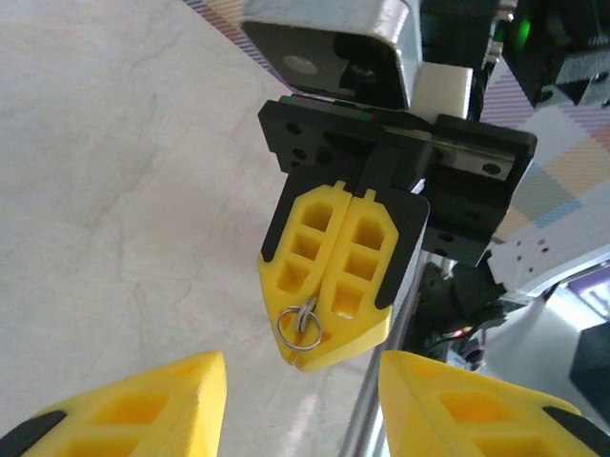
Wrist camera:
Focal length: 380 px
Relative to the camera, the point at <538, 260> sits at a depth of 41 cm.
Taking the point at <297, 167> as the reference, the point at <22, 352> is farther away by 18 cm.
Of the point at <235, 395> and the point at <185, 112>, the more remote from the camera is the point at <185, 112>.
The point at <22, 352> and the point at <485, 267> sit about 50 cm from each other.
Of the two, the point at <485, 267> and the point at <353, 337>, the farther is the point at <485, 267>.
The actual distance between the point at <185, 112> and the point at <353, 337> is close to 51 cm.
